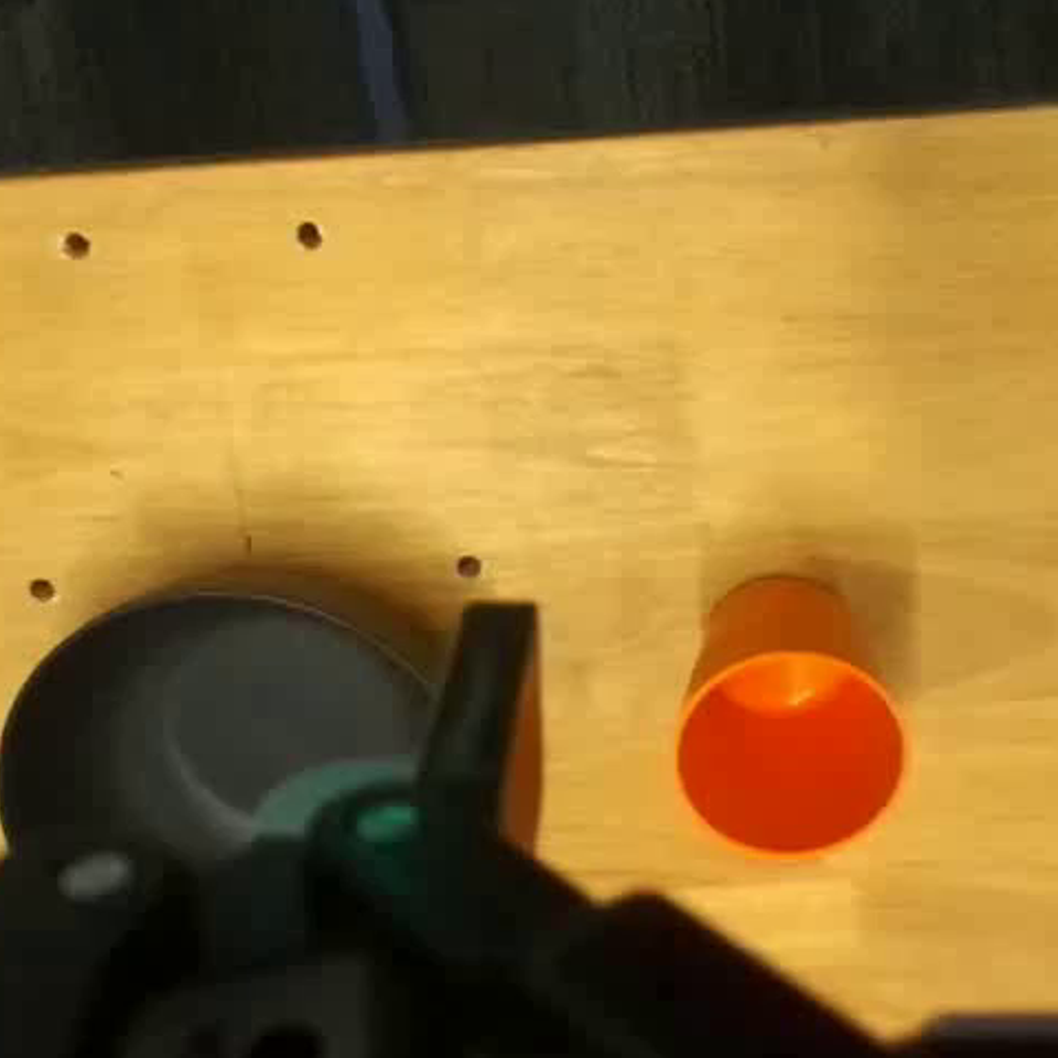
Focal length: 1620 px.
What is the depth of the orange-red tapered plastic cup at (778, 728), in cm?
57.6
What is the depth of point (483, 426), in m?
0.583
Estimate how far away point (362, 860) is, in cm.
11.0
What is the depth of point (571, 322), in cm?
56.8
